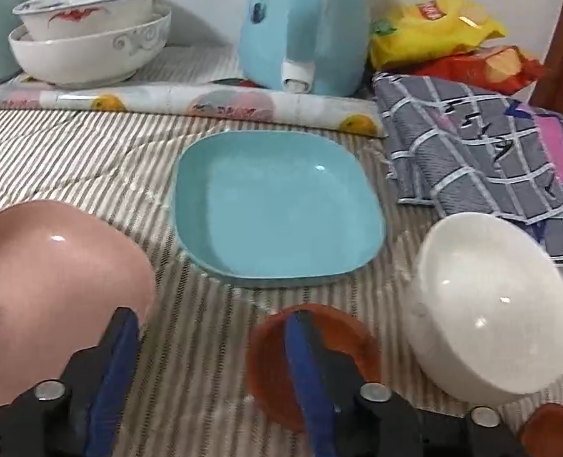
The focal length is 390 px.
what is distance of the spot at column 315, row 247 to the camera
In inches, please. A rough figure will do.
10 inches
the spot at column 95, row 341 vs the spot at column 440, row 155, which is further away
The spot at column 440, row 155
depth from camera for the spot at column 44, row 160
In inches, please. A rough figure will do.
12 inches
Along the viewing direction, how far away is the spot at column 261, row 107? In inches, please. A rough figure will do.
14 inches
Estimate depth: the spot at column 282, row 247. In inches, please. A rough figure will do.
10 inches
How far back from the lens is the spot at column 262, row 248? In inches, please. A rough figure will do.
10 inches
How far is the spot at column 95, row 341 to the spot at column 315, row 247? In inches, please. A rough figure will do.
6 inches
